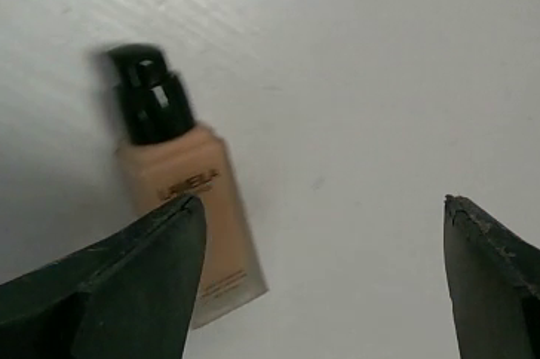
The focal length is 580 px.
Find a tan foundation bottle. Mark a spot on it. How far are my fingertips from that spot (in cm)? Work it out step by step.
Where the fingertips would meet: pixel (322, 209), depth ≈ 14.9 cm
Tan foundation bottle: pixel (171, 153), depth ≈ 18.5 cm
Ahead = object depth − fingertip depth = 18.5 − 14.9 = 3.6 cm
Right of the fingertips ≈ -4.9 cm
Down from the fingertips ≈ -1.4 cm
Straight-line distance = √(ahead² + right² + down²) = √(3.6² + (-4.9)² + (-1.4)²) = 6.2 cm
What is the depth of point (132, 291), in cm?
10.0
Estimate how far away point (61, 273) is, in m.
0.092
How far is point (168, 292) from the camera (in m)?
0.119
